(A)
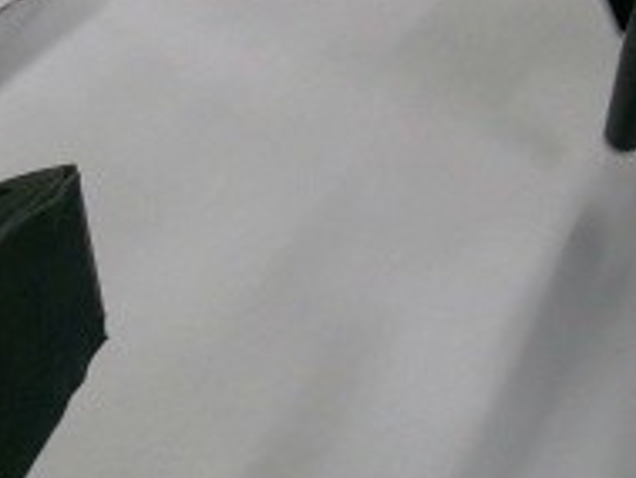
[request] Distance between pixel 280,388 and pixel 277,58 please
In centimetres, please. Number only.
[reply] 12
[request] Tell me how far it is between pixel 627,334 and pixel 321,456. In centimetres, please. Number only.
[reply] 10
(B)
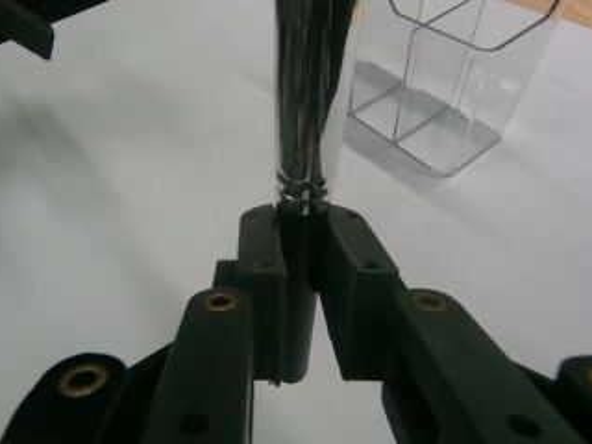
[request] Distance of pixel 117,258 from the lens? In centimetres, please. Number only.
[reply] 24
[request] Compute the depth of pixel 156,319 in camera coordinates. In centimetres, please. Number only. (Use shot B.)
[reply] 21
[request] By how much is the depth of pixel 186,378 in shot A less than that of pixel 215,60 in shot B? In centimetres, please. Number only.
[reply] 17
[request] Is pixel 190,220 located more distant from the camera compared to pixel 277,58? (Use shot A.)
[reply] no
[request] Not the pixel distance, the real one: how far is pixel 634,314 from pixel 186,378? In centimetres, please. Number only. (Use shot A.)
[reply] 13
